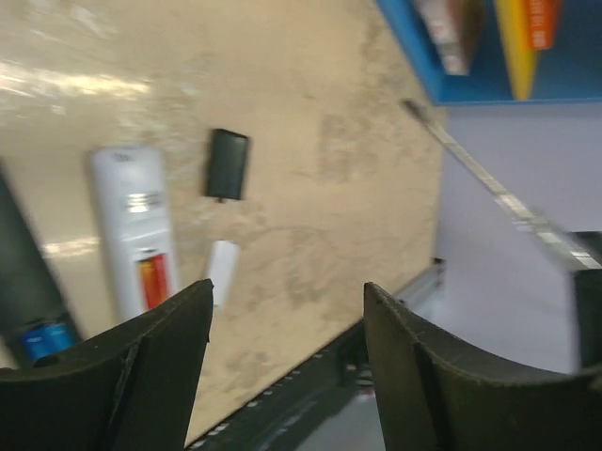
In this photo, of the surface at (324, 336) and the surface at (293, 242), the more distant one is the surface at (324, 336).
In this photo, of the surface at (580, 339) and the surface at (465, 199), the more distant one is the surface at (465, 199).
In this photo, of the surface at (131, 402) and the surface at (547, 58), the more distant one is the surface at (547, 58).
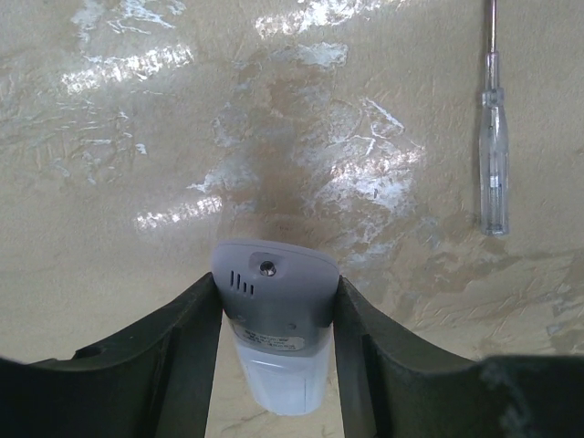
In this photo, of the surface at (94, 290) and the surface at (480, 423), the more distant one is the surface at (94, 290).
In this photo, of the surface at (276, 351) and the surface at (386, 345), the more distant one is the surface at (276, 351).
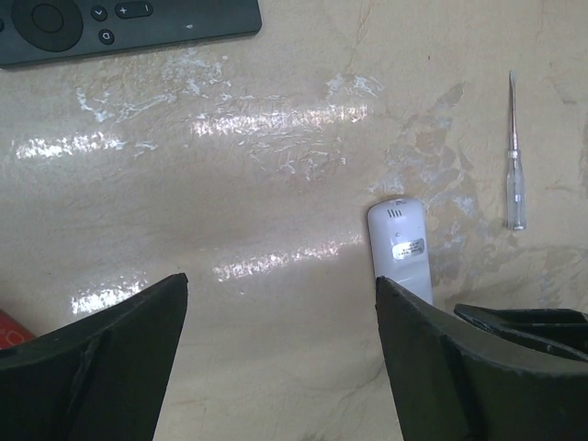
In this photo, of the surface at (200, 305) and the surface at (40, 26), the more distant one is the surface at (200, 305).
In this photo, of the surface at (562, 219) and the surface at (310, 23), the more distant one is the surface at (562, 219).
